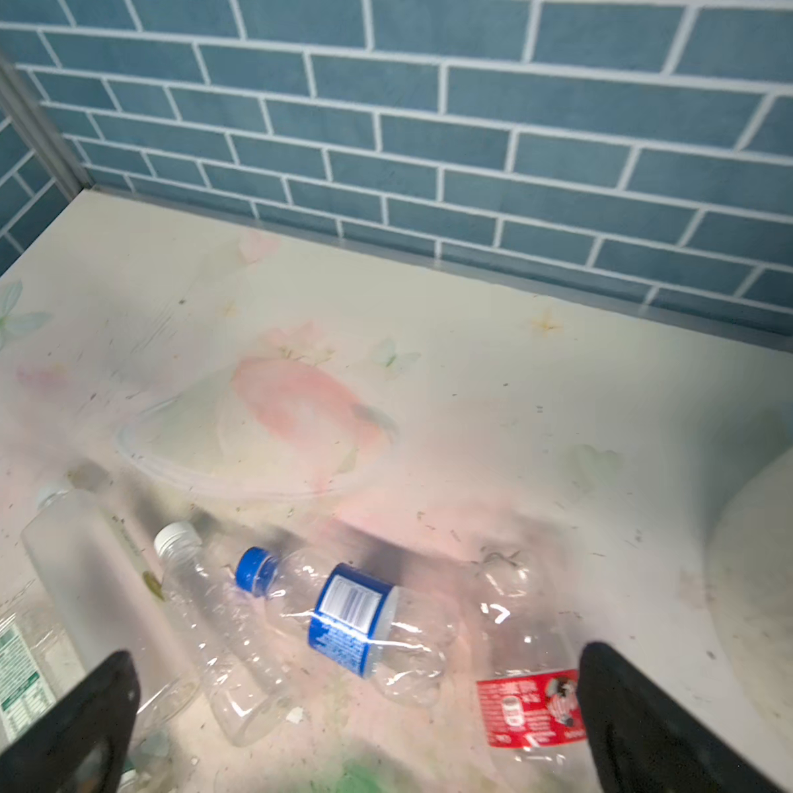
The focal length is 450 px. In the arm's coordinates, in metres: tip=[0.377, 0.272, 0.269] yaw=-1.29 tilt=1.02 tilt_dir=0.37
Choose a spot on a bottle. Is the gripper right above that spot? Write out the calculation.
Bottle: pixel (383, 629)
Going straight down, the gripper lands at: (399, 695)
Error right in the image ≈ -0.007 m
Error up in the image ≈ 0.033 m
Image right, in the arm's axes = (cos(yaw), sin(yaw)) = (cos(-1.29), sin(-1.29)) = (0.277, -0.961)
Image up, in the arm's axes = (-sin(yaw), cos(yaw)) = (0.961, 0.277)
Move = error right × image right + error up × image up = -0.007 × (0.277, -0.961) + 0.033 × (0.961, 0.277) = (0.030, 0.016) m
New position = tip + move = (0.377, 0.272) + (0.030, 0.016) = (0.407, 0.288) m
Distance to move = √(0.030² + 0.016²) = 0.034 m
Lined up (within 0.02 m)? 0.034 ≥ 0.02, so no
